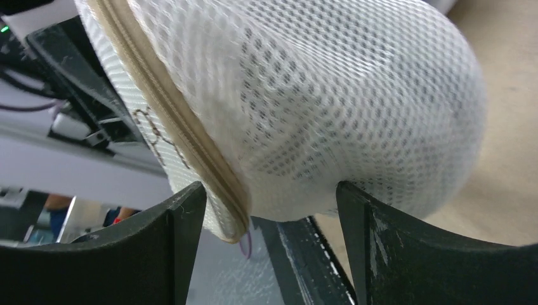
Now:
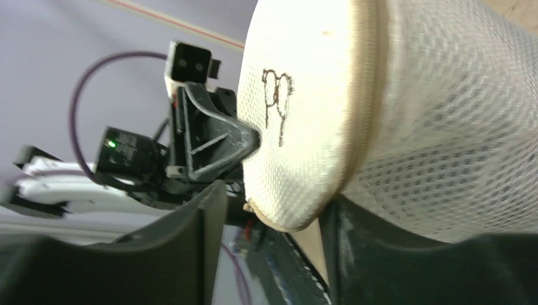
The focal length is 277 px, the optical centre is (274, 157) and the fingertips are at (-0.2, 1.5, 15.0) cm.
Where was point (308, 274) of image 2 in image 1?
[316, 241]
